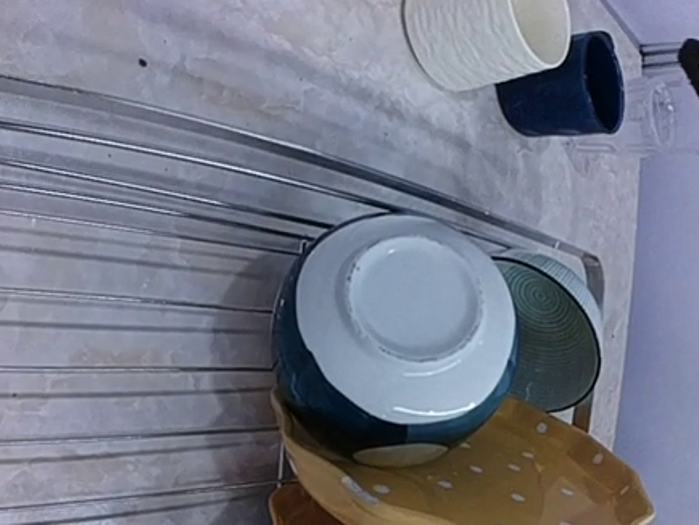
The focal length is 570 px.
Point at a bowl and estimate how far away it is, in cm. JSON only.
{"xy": [395, 338], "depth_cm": 21.3}
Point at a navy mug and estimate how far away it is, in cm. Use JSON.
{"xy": [574, 99], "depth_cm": 41.1}
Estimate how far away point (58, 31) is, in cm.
19.2
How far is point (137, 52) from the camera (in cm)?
22.5
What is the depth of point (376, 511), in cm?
19.3
